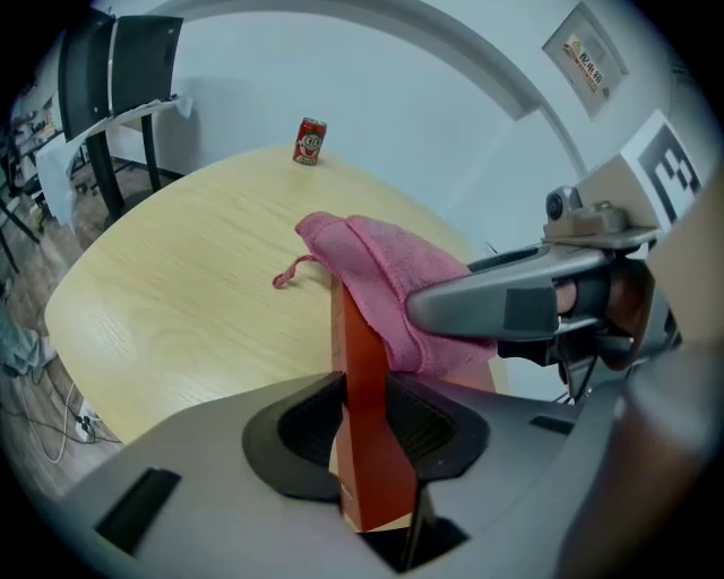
Q: Taking the point at (x=244, y=154) as the reference, how far behind it is the point at (x=389, y=180) in depth (inches)? Round it.
A: 25
Q: Is the distance from the camera to the cloth at (x=384, y=271) smaller than the distance from the camera to the point at (x=261, y=256)?
A: Yes.
Q: Give the depth of the point at (x=268, y=238) relative to the camera. I need it in inches. Round it.
A: 7
Q: I want the one farther from the camera, the point at (x=403, y=250) or the point at (x=480, y=302).
A: point at (x=403, y=250)
Q: Quick one: depth of the point at (x=396, y=271) (inches)? Round it.
A: 4
Q: How far would I have to move to get from the point at (x=389, y=180) to the point at (x=396, y=271) in a straight line (inches)? Round it.
A: 39
